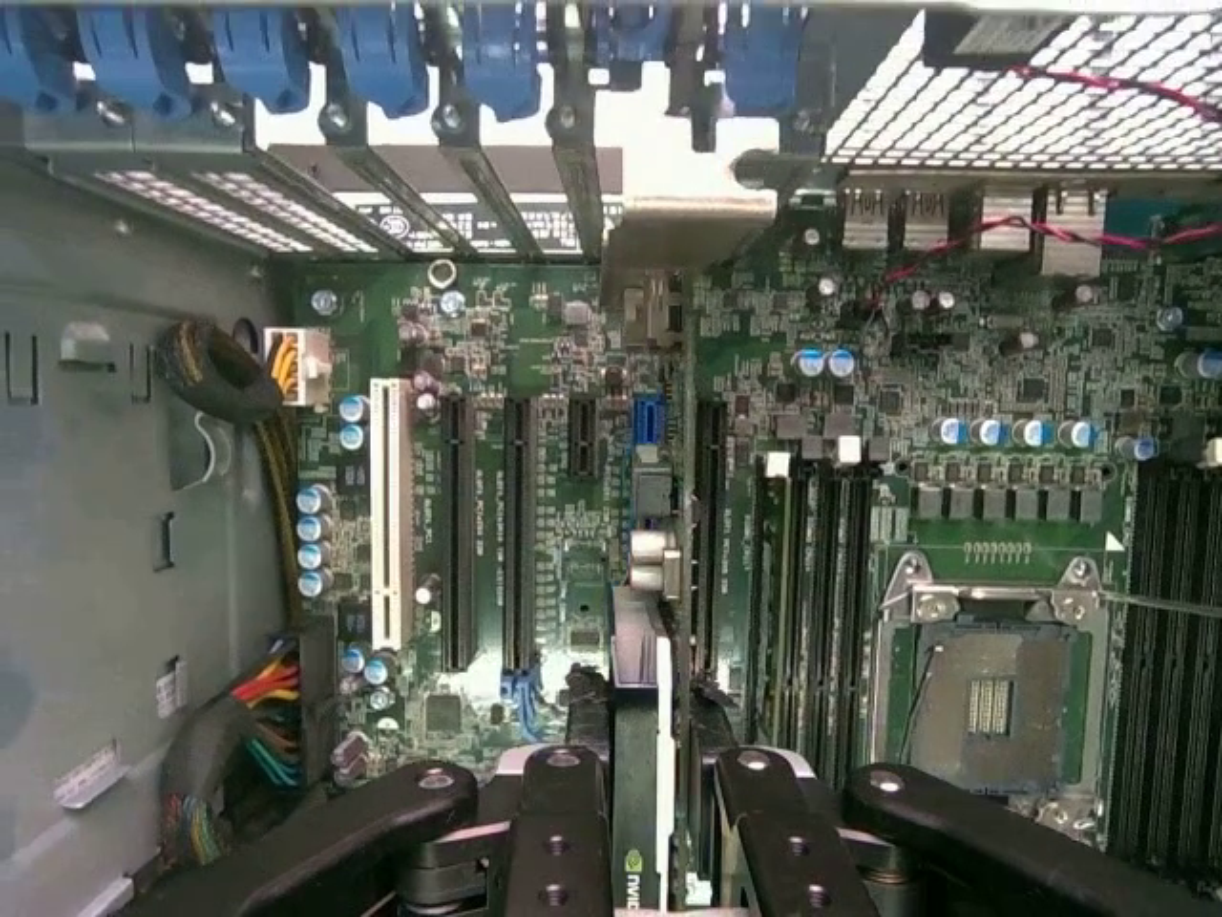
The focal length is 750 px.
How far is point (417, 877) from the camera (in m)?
0.091
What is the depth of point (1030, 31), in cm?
10.0
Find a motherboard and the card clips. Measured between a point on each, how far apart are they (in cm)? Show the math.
Motherboard: at (573, 381), depth ~ 24.3 cm
Card clips: at (384, 58), depth ~ 11.8 cm
Offset in the image plane ~ 4.4 cm
Depth offset = 24.3 - 11.8 = 12.5 cm
Straight-line distance = sqrt(offset in the image plane**2 + depth offset**2) = sqrt(4.4**2 + 12.5**2) = 13.3 cm
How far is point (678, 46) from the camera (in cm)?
12.5
